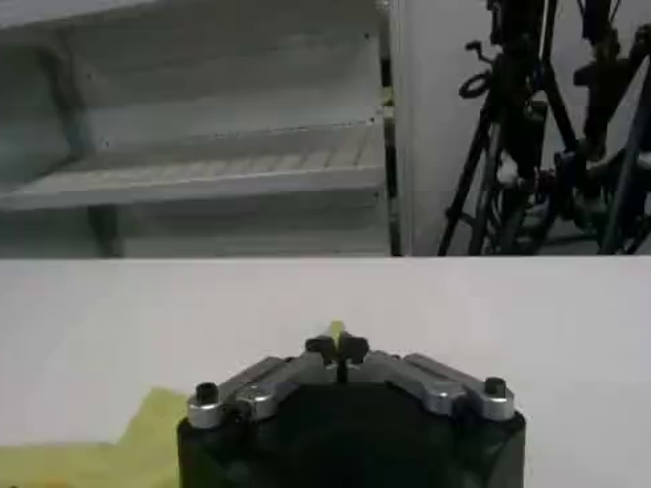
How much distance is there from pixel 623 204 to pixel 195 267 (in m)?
0.843

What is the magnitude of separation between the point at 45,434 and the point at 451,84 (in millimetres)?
1169

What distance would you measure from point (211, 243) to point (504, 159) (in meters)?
0.878

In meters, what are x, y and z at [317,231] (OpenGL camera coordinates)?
(-0.023, 0.036, -1.284)

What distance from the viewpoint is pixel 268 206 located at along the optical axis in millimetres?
1279

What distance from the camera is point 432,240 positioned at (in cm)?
133.9

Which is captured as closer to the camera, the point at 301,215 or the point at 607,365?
the point at 607,365

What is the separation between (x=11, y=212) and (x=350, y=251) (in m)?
0.885

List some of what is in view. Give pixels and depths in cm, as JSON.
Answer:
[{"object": "T-shirt", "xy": [56, 458], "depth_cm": 23.1}]

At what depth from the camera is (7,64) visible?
108.7 centimetres

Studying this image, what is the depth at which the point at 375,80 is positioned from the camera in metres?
1.109

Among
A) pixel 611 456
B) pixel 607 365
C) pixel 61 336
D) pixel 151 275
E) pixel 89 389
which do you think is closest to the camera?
pixel 611 456

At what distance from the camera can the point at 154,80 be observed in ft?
3.967

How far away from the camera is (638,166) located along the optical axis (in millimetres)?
885

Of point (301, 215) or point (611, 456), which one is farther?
point (301, 215)

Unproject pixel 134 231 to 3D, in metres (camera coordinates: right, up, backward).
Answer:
(-0.605, 0.040, -1.390)

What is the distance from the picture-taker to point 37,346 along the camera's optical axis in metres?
0.324

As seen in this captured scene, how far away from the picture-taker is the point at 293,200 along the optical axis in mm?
1258
